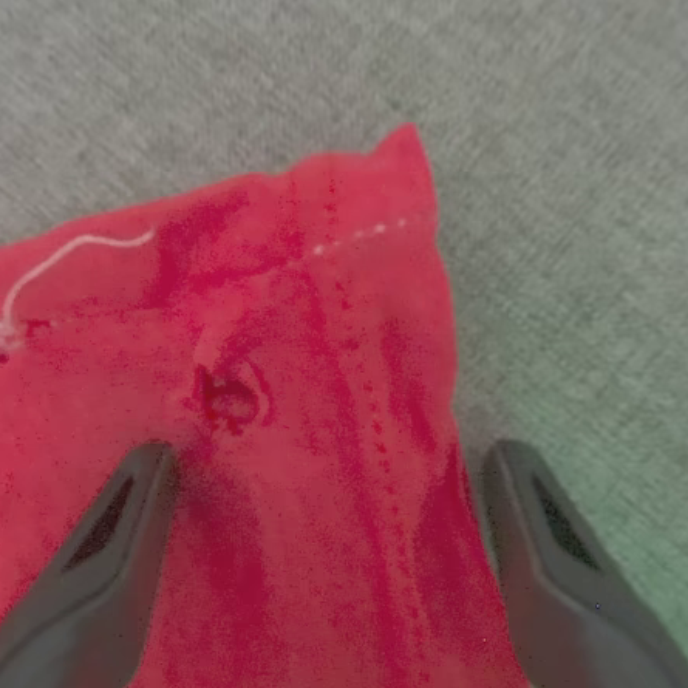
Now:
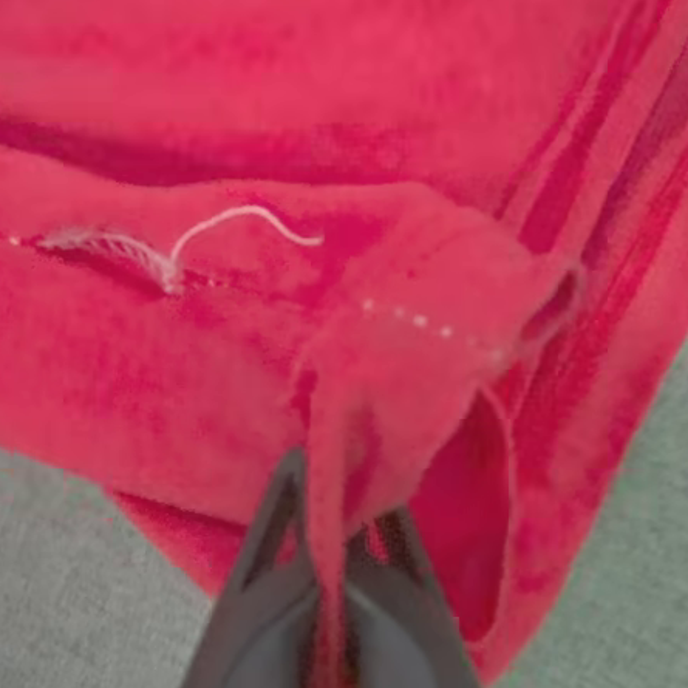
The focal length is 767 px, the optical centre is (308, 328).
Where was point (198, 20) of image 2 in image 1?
out of view
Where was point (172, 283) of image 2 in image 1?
moved
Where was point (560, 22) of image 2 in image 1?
out of view
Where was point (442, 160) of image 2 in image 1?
out of view
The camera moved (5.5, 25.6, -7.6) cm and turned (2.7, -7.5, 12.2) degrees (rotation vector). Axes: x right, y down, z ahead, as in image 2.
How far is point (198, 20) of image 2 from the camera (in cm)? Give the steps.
Same point in image 1: out of view, so can't triangulate
Depth by eye ≈ 15.6 cm
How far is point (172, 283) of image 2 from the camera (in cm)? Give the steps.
Same point in image 1: it moved, so can't triangulate
Depth by eye ≈ 14.7 cm
